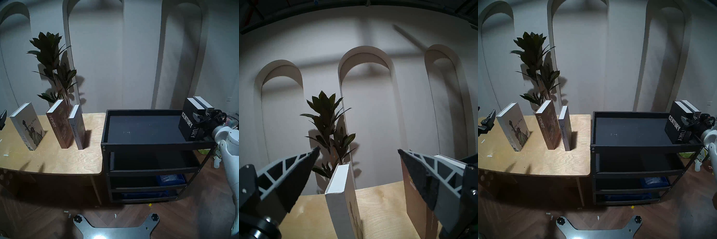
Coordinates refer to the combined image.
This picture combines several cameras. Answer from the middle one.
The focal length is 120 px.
Query: Which is at less depth: point (328, 126) or the Liberty book near (342, 191)?
Result: The Liberty book near (342, 191), I think.
Query: I need to know: is point (409, 17) over 0.77 m from the camera?
Result: yes
Query: From this vantage point, how far off is point (299, 24)?
Result: It's about 1.54 m away.
Query: Need depth of point (370, 20) from the camera.
Result: 1.59 m, roughly.
Query: What distance separates point (475, 131) from the camera?
Result: It's roughly 1.60 m from the lens.
Query: I want to know how far point (328, 20) is from the camera.
Result: I'd estimate 1.57 m.
